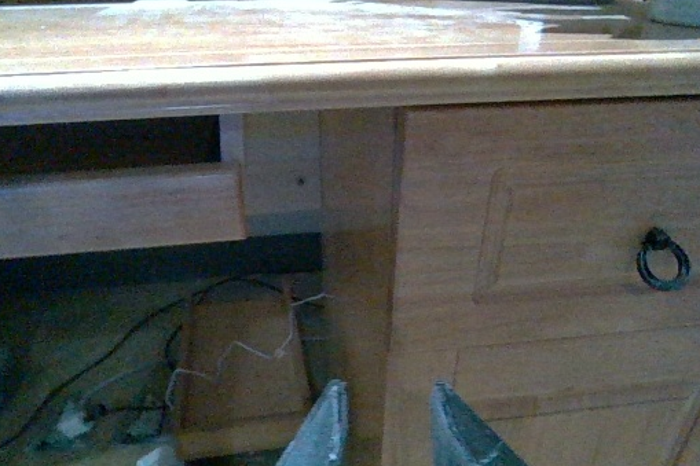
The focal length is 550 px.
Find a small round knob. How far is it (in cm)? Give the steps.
Pixel: (658, 239)
Edges: (642, 243), (683, 285)
Apparent size = sqrt((683 - 642)**2 + (285 - 243)**2) = 59 px
Physical size ~ 4.4 cm
Depth = focal length * physical size / apparent size = 550 * 4.4 / 59 = 41.0 cm
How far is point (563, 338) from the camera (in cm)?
45.2
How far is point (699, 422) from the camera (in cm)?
54.2
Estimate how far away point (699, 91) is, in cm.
34.4
